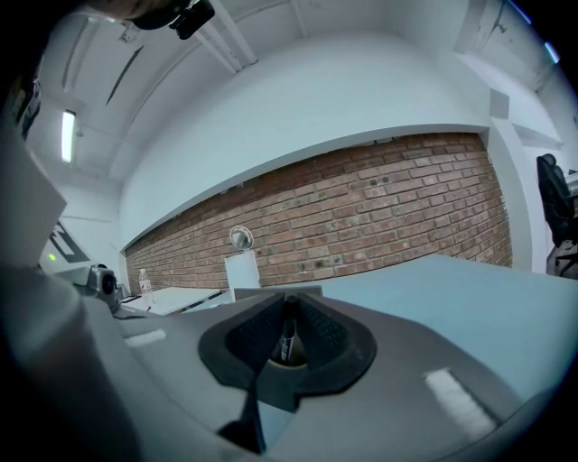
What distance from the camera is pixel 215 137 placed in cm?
76.8

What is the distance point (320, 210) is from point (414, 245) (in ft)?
1.70

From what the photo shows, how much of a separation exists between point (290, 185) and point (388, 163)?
54.9cm

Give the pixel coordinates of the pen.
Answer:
[286,343]

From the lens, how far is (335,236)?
0.66 meters

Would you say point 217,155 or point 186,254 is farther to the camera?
point 186,254

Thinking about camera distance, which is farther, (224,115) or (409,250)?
(224,115)

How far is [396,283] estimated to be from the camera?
383mm

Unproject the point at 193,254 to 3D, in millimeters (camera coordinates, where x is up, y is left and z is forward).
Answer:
(-201, 771, 952)

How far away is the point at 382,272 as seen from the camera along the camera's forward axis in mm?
523

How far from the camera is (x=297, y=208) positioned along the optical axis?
0.72m

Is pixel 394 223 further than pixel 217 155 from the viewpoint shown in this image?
No

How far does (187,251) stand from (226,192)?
2.026 ft

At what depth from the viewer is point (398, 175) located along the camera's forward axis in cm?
56.9

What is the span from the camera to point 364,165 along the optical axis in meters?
0.63

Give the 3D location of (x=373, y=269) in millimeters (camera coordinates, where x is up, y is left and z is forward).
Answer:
(-198, -407, 592)

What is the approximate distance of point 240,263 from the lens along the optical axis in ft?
1.81

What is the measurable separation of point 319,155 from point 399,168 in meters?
0.44
